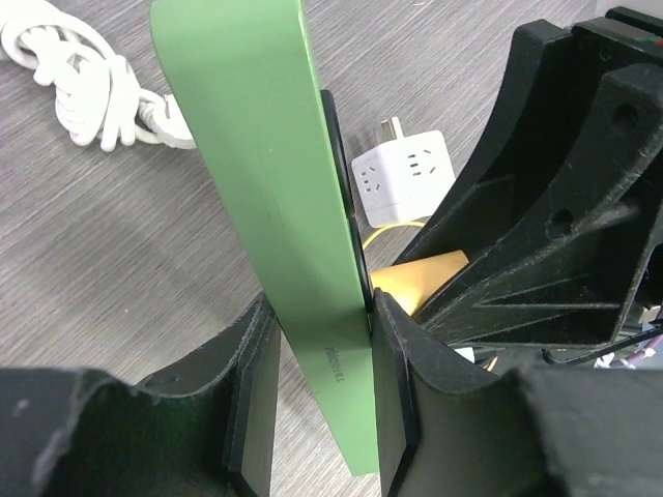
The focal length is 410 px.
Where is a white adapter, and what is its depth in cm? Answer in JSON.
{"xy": [404, 176], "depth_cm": 28.3}
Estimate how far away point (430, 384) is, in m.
0.065
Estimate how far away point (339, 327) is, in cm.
13.5
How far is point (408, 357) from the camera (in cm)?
8.5
